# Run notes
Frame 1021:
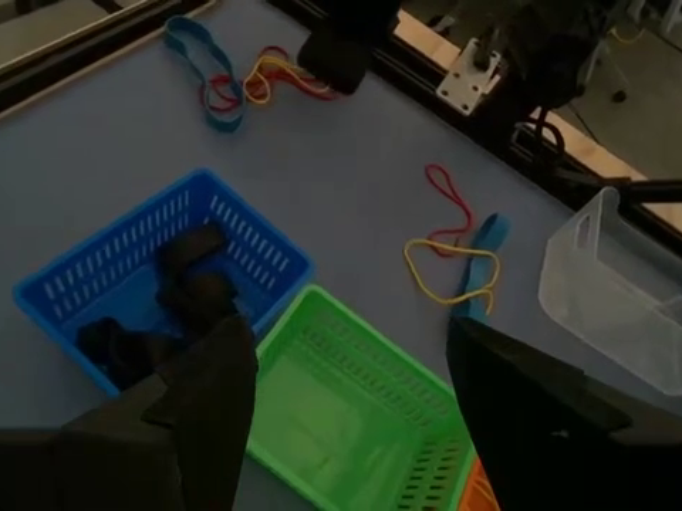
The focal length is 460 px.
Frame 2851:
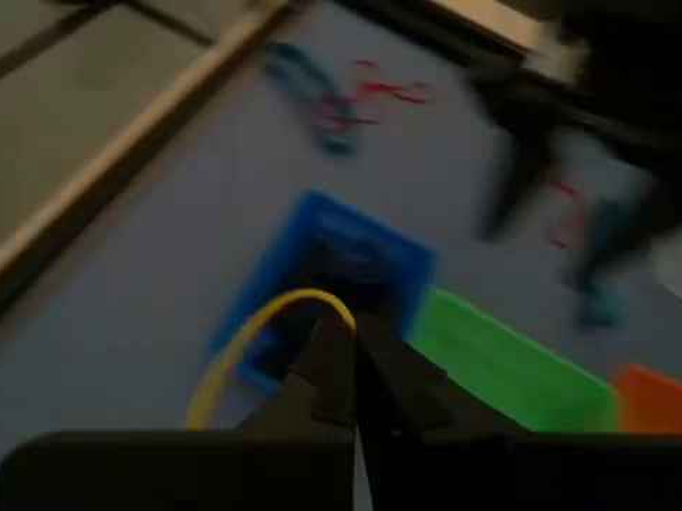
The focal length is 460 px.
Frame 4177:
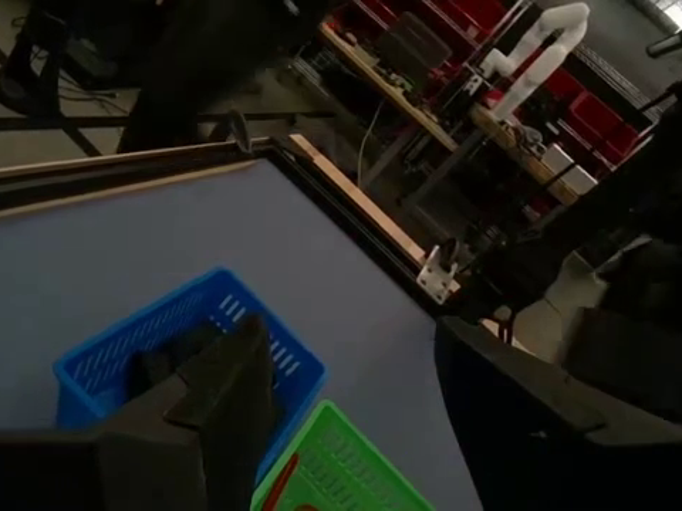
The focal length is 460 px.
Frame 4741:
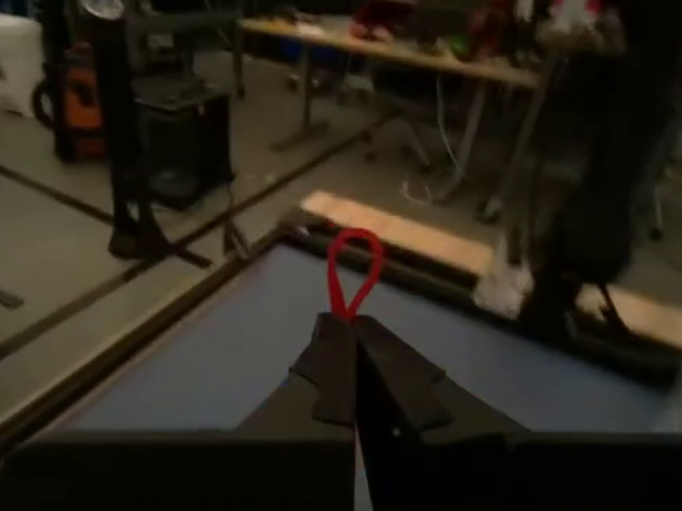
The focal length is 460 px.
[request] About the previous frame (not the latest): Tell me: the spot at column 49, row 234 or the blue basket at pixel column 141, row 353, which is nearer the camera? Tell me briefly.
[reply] That's the blue basket at pixel column 141, row 353.
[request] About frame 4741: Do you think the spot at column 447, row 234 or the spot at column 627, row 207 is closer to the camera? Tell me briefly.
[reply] The nearer one is the spot at column 627, row 207.
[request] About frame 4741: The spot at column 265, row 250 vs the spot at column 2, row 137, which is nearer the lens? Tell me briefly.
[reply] The spot at column 265, row 250, I think.
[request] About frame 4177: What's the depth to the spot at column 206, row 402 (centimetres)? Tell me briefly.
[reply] Looks like 6.4 centimeters.
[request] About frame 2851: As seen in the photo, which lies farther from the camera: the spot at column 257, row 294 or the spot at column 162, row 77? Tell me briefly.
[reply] The spot at column 162, row 77 sits farther back.
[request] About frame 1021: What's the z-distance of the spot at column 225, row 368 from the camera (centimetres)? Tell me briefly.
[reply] Its depth is about 7.7 centimeters.
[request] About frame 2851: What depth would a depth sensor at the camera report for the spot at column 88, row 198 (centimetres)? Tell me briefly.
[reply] It's about 35.3 centimeters away.
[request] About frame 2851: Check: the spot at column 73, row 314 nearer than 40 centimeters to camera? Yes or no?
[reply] yes
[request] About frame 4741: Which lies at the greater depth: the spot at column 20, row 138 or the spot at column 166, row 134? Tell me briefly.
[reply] the spot at column 20, row 138
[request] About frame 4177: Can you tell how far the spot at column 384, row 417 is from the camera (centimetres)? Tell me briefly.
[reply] The depth is 43.4 centimeters.
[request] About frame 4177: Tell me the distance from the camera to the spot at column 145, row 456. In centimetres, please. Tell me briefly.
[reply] Its depth is about 4.3 centimeters.
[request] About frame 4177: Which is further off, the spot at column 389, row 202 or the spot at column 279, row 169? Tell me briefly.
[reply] It's the spot at column 389, row 202.
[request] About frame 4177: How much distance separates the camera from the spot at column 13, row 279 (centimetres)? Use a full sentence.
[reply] The camera is 28.7 centimeters from the spot at column 13, row 279.
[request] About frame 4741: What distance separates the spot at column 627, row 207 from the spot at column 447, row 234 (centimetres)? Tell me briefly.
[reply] Just about 29.9 centimeters.
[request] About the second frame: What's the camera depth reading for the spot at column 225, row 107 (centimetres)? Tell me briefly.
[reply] 45.2 centimeters.
